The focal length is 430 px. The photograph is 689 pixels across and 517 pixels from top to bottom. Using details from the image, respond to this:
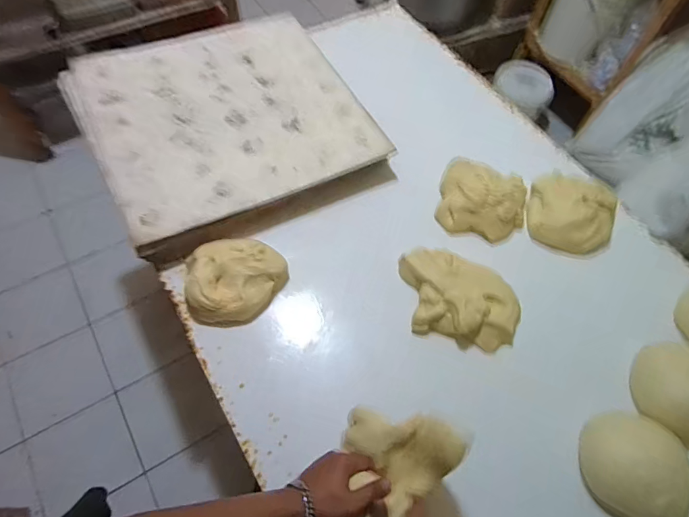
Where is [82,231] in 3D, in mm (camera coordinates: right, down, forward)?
(-1189, -119, 1965)

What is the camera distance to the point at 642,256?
93.0 centimetres

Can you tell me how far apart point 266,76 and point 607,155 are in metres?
1.763

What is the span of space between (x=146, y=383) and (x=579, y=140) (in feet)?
7.469

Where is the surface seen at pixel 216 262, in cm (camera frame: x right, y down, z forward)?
(-24.4, 0.9, 82.1)

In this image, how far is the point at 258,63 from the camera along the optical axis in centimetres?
113.7

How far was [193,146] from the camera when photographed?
38.36 inches

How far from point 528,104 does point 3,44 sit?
93.91 inches

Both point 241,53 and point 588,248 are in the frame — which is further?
point 241,53

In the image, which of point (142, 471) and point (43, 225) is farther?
point (43, 225)

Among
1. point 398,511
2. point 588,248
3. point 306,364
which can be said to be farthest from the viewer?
point 588,248

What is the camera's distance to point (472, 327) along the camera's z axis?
80.4 cm

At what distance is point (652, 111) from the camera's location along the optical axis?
1903 mm

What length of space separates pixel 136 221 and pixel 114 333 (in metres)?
1.070

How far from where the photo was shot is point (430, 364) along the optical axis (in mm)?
815

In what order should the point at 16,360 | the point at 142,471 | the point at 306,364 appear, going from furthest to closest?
the point at 16,360
the point at 142,471
the point at 306,364

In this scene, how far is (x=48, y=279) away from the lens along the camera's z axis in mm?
1834

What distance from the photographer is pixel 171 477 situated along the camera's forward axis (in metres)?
1.496

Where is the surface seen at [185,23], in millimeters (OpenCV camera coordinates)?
(-760, -1119, 2095)

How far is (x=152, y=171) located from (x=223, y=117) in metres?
0.213

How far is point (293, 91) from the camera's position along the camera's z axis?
3.556 ft

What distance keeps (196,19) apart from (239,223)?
65.88 inches

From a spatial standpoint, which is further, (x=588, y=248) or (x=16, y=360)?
(x=16, y=360)
